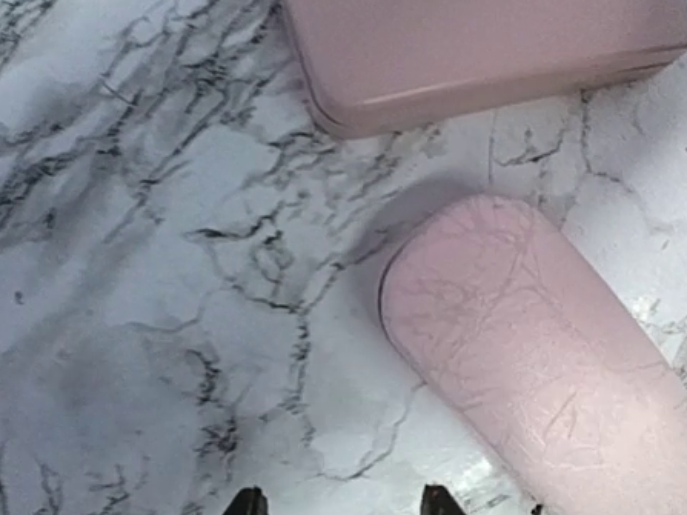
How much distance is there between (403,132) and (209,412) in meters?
0.119

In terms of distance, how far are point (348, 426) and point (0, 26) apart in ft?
0.724

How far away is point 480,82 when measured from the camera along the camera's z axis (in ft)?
0.499

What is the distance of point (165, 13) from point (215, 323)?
0.406ft

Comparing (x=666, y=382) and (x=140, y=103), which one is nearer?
(x=666, y=382)

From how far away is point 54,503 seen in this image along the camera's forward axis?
0.159 m

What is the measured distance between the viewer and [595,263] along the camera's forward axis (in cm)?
18.1

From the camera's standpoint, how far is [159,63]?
0.595 feet

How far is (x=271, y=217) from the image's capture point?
0.176 m

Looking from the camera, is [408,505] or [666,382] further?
[408,505]

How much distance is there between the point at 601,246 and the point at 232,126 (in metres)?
0.145

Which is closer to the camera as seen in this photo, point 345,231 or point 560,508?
point 560,508

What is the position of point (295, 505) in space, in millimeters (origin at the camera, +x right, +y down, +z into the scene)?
(-16, 85, 165)

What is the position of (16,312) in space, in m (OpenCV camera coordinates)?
(-0.122, 0.022, 0.167)

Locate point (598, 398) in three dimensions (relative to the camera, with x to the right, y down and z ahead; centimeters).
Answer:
(7.6, 4.2, 13.8)

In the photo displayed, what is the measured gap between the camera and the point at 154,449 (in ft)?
0.539

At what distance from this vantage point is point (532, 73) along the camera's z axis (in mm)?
155

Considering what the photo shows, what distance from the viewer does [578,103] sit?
0.189 meters

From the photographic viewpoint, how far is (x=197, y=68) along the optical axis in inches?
7.16

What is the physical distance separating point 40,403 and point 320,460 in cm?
10.4

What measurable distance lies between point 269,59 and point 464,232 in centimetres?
9.8
